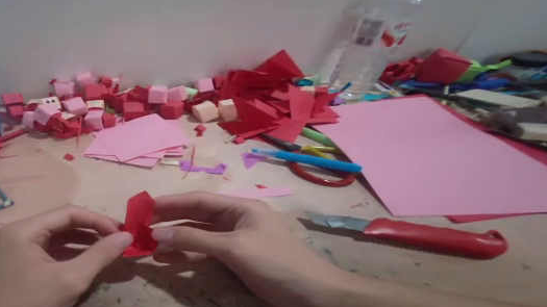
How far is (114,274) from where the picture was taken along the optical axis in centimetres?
23.5

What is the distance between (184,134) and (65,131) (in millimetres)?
170

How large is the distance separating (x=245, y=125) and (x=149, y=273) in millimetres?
327

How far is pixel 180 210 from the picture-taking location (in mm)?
250

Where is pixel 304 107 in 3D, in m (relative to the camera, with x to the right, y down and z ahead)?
(0.038, -0.089, 0.569)

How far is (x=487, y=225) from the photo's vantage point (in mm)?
421

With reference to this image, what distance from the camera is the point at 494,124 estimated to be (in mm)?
630

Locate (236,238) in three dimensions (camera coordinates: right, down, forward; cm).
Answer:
(-2.2, 7.3, 21.7)

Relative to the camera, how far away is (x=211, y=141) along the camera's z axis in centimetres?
46.7

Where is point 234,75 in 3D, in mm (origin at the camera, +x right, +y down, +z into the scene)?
(-63, -165, 569)

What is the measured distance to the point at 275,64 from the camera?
0.598m

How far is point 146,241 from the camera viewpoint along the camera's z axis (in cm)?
23.8

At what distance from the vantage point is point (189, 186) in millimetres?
370

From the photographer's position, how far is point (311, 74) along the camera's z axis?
2.278 ft
